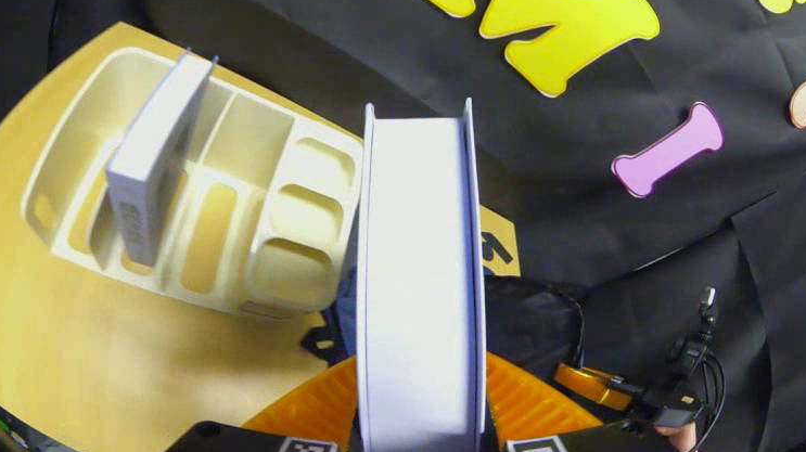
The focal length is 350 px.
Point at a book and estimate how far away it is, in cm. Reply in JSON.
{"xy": [420, 299], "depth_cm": 10.6}
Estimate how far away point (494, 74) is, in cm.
56.3
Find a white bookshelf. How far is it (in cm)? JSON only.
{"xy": [277, 229], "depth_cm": 34.0}
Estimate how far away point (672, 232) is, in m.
0.801
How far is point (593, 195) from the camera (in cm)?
80.3
